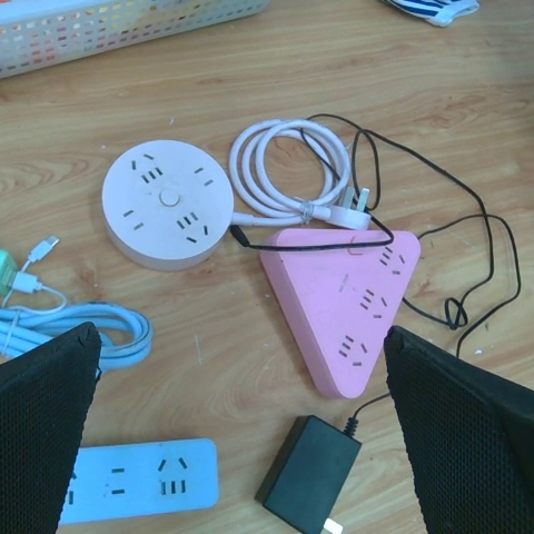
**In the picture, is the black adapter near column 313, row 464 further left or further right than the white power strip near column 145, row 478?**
right

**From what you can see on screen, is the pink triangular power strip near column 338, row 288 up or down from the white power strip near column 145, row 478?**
up

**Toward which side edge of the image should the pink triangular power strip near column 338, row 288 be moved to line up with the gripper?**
left

